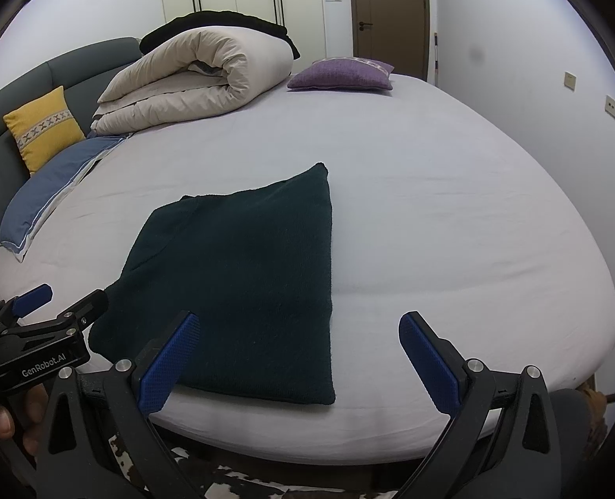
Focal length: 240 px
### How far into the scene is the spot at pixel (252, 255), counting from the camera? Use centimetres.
approx. 21.7cm

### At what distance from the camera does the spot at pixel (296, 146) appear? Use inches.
approx. 16.9in

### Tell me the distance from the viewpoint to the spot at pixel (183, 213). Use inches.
approx. 10.8in

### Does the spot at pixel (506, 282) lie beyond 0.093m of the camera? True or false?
true

